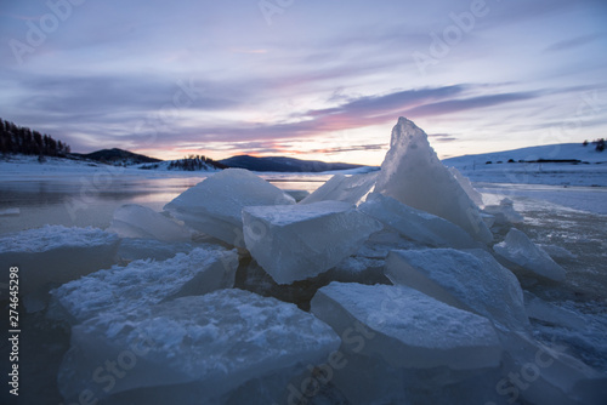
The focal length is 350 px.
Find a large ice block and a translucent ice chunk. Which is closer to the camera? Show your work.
Large ice block: at (143, 284), depth ≈ 90.3 cm
Translucent ice chunk: at (407, 326), depth ≈ 70.5 cm
Depths: 70.5 < 90.3
Answer: translucent ice chunk
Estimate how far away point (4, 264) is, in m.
0.934
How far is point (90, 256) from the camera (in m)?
1.062
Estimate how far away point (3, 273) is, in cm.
93.8
